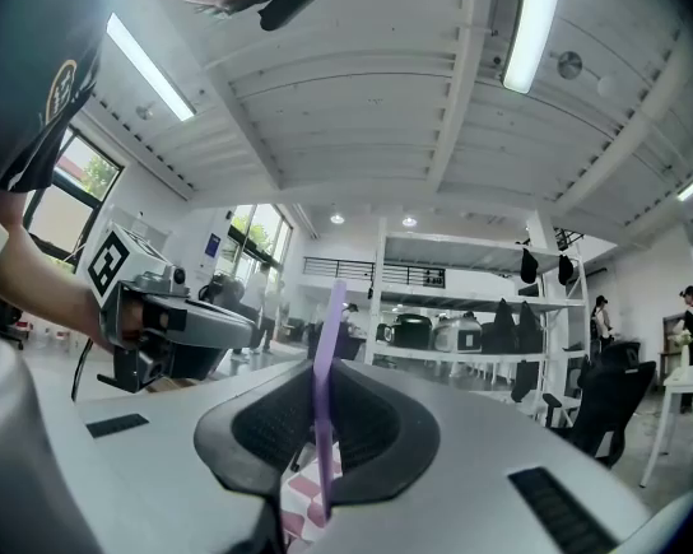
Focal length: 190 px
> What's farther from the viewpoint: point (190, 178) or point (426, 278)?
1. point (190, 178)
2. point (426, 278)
2
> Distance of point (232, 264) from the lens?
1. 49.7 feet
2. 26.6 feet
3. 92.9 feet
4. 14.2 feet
4
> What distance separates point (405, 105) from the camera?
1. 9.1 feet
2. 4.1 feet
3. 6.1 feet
2
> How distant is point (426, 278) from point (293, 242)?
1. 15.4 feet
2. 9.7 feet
1
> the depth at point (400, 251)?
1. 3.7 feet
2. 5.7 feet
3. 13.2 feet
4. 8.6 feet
2
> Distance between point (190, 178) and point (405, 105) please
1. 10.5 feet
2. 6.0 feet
1
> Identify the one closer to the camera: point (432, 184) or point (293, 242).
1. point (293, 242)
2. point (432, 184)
2
